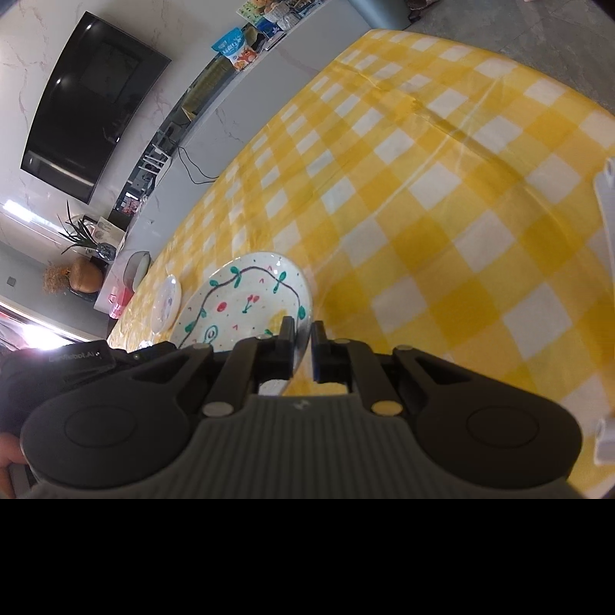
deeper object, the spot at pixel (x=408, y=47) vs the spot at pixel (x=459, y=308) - the spot at pixel (x=408, y=47)
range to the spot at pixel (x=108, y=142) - 141.4 cm
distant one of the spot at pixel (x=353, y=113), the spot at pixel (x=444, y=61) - the spot at pixel (x=353, y=113)
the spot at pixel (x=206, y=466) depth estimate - 3.8 cm
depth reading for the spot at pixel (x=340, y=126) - 28.0 cm
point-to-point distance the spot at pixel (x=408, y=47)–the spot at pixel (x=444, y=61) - 7.6 cm
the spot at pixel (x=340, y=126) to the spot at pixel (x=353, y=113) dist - 2.1 cm
